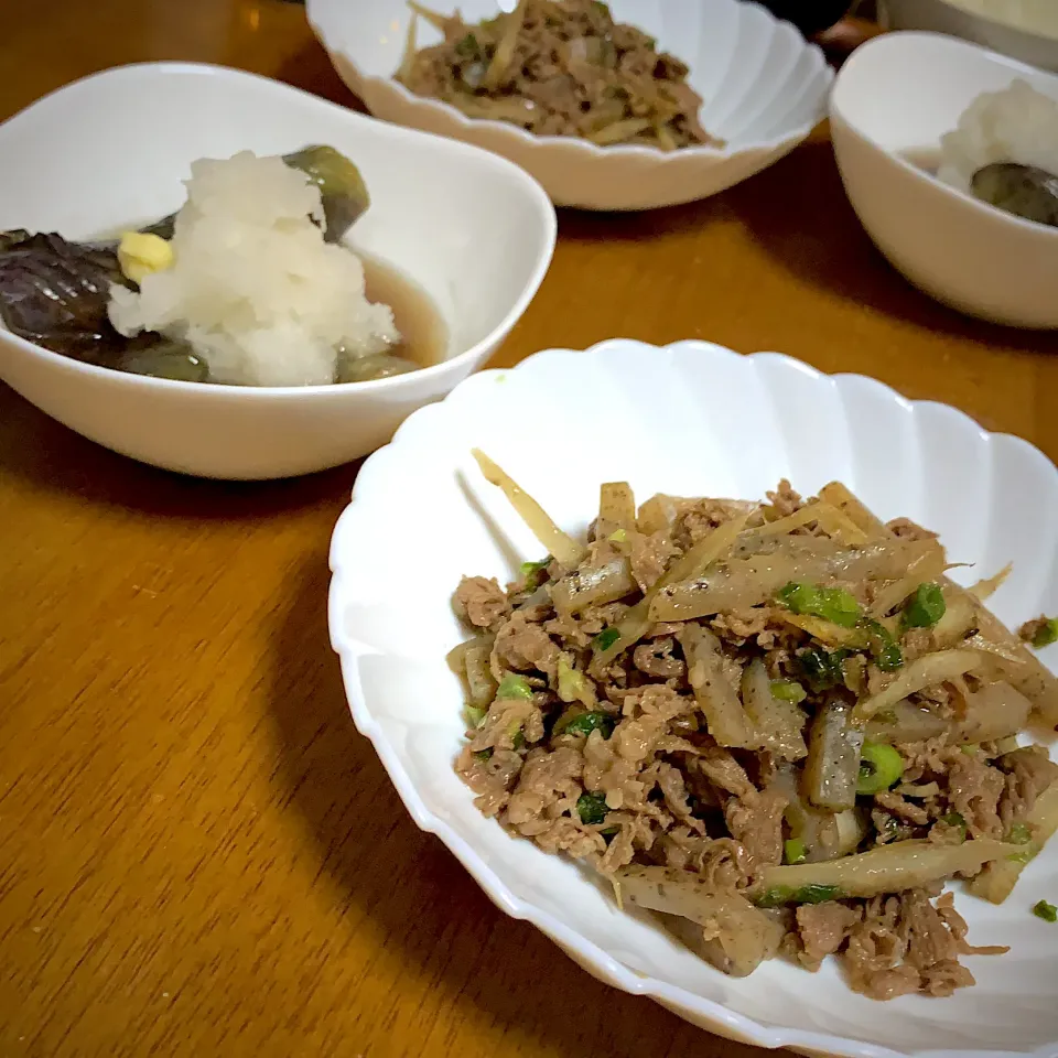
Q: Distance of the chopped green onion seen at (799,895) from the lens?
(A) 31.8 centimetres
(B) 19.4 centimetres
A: (A)
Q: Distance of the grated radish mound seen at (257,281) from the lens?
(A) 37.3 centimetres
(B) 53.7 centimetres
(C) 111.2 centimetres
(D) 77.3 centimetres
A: (A)
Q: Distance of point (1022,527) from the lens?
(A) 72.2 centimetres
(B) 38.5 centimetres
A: (B)
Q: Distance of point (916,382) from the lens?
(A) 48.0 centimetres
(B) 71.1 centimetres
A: (A)
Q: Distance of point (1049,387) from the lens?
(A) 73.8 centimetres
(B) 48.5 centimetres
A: (B)
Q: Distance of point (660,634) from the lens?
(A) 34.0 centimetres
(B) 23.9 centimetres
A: (A)
